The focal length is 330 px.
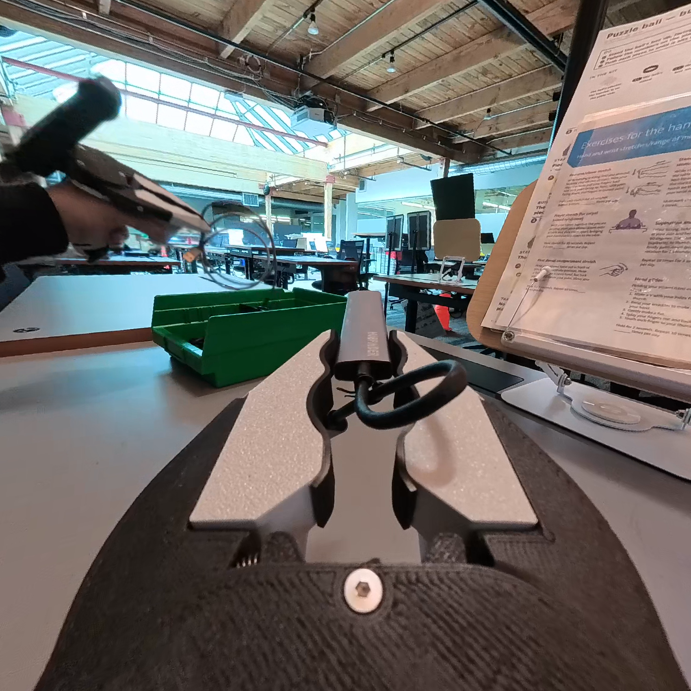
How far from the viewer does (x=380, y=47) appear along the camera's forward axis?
4564 millimetres

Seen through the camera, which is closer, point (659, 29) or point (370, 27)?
point (659, 29)

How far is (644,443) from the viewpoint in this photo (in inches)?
13.25

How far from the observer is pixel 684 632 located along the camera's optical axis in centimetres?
16.1

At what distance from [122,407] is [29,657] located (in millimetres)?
278

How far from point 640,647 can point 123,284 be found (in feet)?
5.209

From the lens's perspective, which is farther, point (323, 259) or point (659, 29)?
point (323, 259)

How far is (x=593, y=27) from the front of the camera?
0.631 m

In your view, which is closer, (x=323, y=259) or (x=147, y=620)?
(x=147, y=620)

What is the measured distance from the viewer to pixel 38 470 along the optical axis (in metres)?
0.289

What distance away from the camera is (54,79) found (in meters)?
4.965

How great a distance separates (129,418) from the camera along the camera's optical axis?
376 mm

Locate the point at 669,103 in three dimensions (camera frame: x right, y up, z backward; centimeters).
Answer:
(34.6, 25.4, -34.3)

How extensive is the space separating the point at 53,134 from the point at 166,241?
0.140 metres

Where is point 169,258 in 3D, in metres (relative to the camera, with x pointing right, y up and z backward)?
(-1.411, 0.680, -2.791)

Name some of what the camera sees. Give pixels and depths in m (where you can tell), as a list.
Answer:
- document stand [631, 243]: 0.324 m
- bin [243, 344]: 0.459 m
- cable [239, 247]
- dark grey hub [363, 331]: 0.143 m

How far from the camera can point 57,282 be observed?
1.320 meters

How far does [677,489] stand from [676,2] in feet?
13.301
